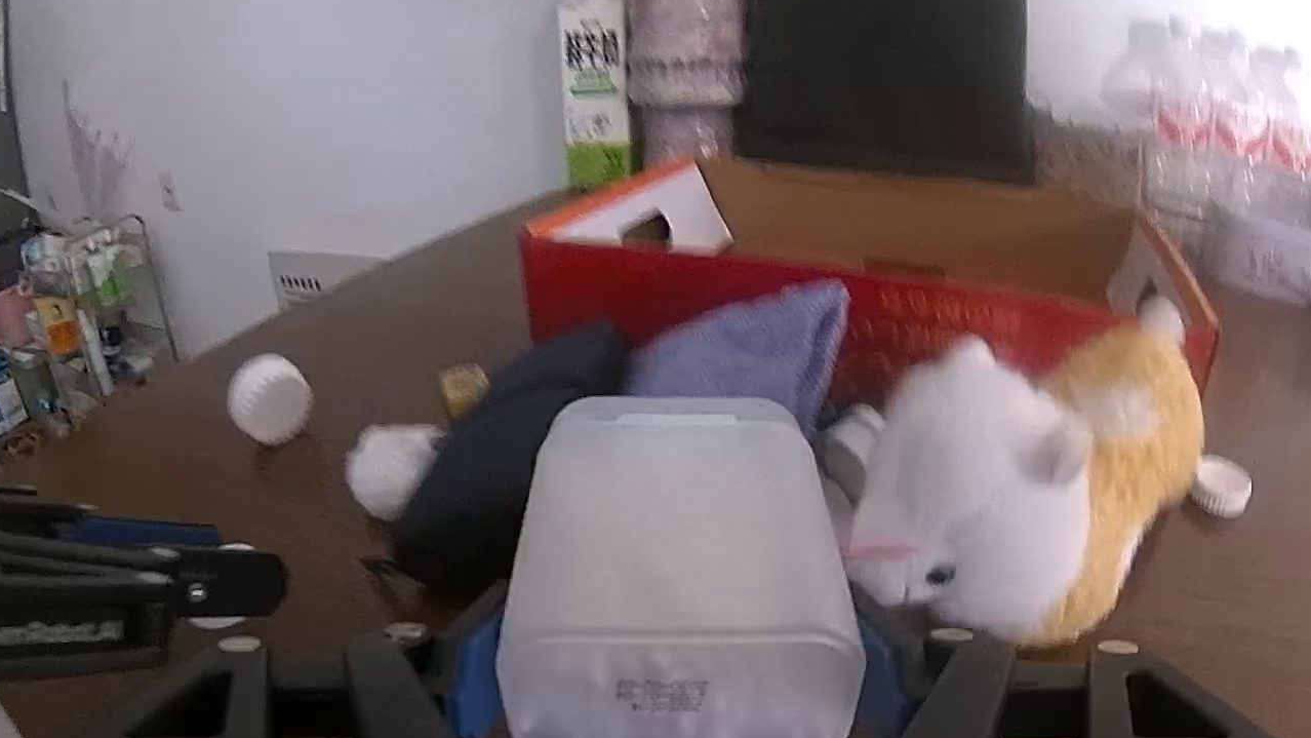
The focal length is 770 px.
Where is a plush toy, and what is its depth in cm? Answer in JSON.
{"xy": [1004, 511], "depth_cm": 16.5}
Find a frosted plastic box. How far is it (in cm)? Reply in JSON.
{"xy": [679, 632], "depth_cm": 10.8}
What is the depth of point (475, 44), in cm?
91.4
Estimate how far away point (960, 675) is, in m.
0.08
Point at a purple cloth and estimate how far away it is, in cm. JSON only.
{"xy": [777, 349], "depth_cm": 24.7}
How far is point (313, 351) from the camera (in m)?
0.45
